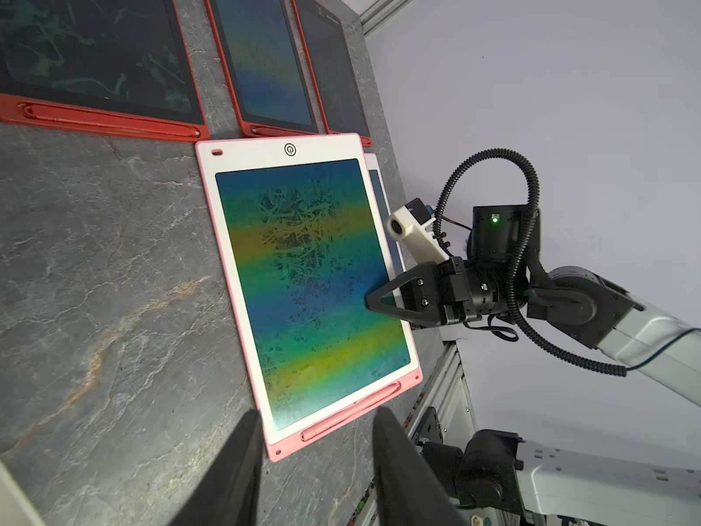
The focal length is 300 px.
Question: From the tips of the fingers, how far forward along the approach axis is the writing tablet at (86,66)? Round it. Spell it out.
Answer: Seven inches.

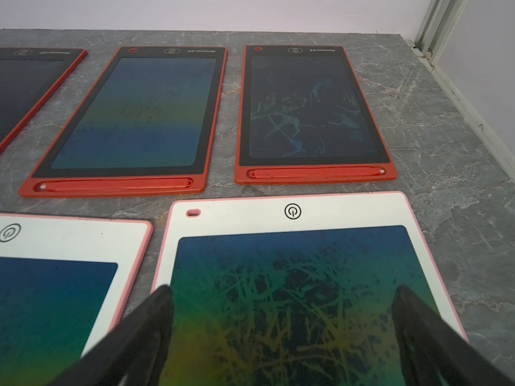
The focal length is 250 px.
Question: From the tips of the fingers, how far forward along the approach axis is the writing tablet at (133,143)? Round it. Spell it out.
Answer: Six inches.

